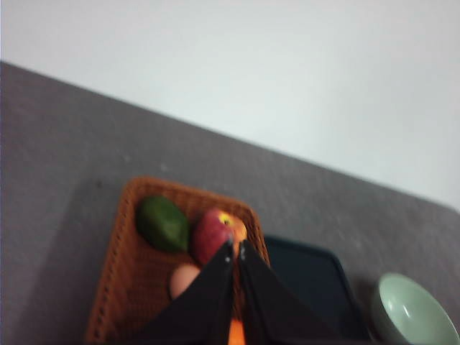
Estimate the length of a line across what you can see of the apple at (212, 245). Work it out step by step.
Actual span ≈ 7.4 cm
Opposite edges: (203, 264), (230, 214)
Apparent span = √((230 - 203)² + (264 - 214)²) = 57 px
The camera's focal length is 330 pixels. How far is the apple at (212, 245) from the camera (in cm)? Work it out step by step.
Distance from the camera = focal length × actual span / apparent span = 330 × 7.4 / 57 = 42.8 cm
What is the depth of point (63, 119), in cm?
56.7
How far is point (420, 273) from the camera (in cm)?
68.7
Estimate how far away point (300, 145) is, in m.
0.840
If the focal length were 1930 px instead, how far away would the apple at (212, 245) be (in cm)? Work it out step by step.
Distance from the camera = focal length × actual span / apparent span = 1930 × 7.4 / 57 = 250.6 cm
